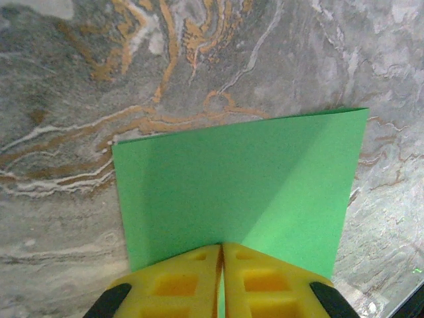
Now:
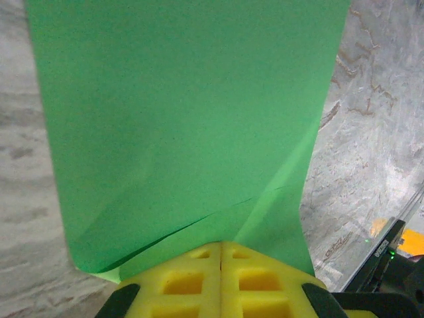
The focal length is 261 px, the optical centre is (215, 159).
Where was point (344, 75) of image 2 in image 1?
[363, 167]
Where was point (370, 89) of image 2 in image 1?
[399, 162]
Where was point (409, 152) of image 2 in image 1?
out of view
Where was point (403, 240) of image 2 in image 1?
out of view
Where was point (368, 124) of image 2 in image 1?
[400, 188]
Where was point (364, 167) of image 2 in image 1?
[398, 223]
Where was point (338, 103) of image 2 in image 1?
[357, 190]
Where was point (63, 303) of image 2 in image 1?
out of view
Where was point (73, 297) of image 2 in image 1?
out of view
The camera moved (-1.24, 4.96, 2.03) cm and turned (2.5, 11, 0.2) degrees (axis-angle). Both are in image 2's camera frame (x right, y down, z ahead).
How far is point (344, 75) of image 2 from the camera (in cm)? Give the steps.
Match in image 1: (363, 167)
Lens distortion: small
With the camera's turn undone = (363, 167) rotated by (-2.5, -11, -0.2) degrees = (303, 177)
Shift in y = 177 - 75 = 102 px
Pixels from centre = 177 - 159 = 18 px
Depth = (focal length * move down - pixels from centre * move ahead) / shift = (261 * 4.96 - 18 * 2.03) / 102 = (1294.56 - 36.54) / 102 = 1258.02 / 102 = 12.3 cm
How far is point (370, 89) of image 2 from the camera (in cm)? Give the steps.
Match in image 1: (399, 162)
Lens distortion: small
With the camera's turn undone = (399, 162) rotated by (-2.5, -11, -0.2) degrees = (332, 172)
Shift in y = 172 - 89 = 83 px
Pixels from centre = 172 - 159 = 13 px
Depth = (focal length * move down - pixels from centre * move ahead) / shift = (261 * 4.96 - 13 * 2.03) / 83 = (1294.56 - 26.39) / 83 = 1268.17 / 83 = 15.3 cm
